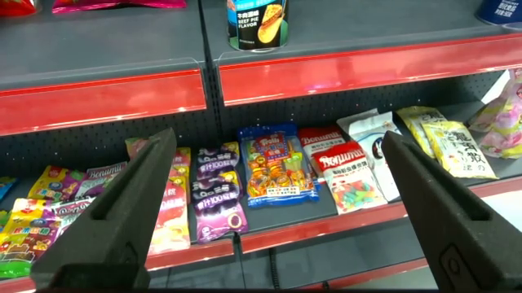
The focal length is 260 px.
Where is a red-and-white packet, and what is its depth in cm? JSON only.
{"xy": [341, 161], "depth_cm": 64.8}
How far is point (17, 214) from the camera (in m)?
0.612
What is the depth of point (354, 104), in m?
0.772
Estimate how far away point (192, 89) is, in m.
0.258
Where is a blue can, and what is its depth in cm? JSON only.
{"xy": [493, 15], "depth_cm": 31.3}
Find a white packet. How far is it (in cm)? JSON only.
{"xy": [369, 129], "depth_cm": 70.3}
